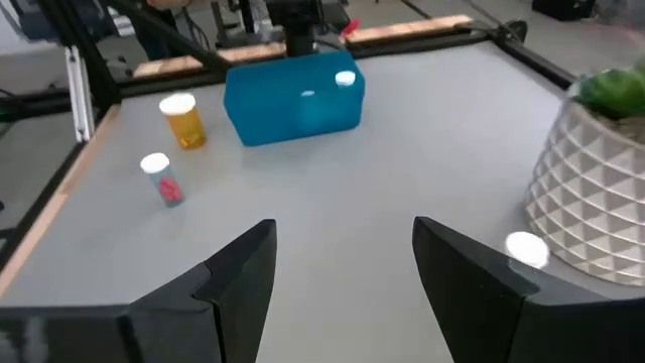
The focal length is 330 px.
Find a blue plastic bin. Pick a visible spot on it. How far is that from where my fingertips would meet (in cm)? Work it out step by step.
Where the fingertips would meet: pixel (352, 235), depth ≈ 10.9 cm
Blue plastic bin: pixel (303, 100), depth ≈ 40.6 cm
Ahead = object depth − fingertip depth = 40.6 − 10.9 = 29.7 cm
Right of the fingertips ≈ -3.1 cm
Down from the fingertips ≈ -11.6 cm
Distance = √(ahead² + right² + down²) = √(29.7² + (-3.1)² + (-11.6)²) = 32.0 cm
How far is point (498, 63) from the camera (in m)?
0.554
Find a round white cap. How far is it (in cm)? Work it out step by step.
Pixel: (177, 104)
Edge pixels: (159, 103), (195, 103)
Size in pixels = 195 − 159 = 36 px
Real size ≈ 4.7 cm
Distance = focal length × real size / size in pixels = 330 × 4.7 / 36 = 43.1 cm
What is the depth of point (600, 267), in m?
0.257
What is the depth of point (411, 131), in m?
0.436
